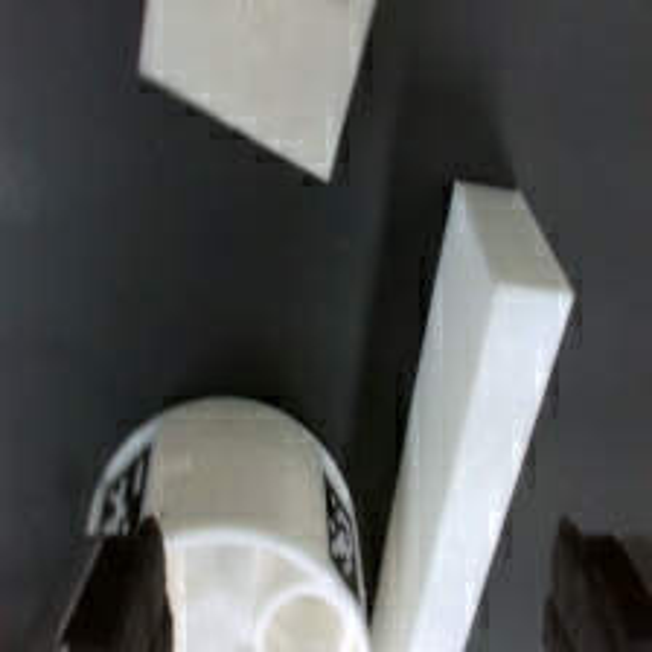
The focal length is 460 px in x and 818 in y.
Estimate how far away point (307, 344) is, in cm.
14.6
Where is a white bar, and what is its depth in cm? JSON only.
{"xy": [502, 304], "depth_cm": 11.1}
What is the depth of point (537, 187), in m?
0.136
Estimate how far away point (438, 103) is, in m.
0.123
